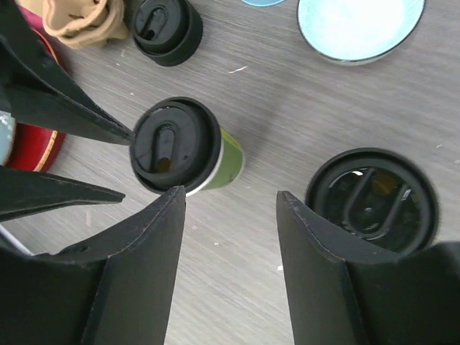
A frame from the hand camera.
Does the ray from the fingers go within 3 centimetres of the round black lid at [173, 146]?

no

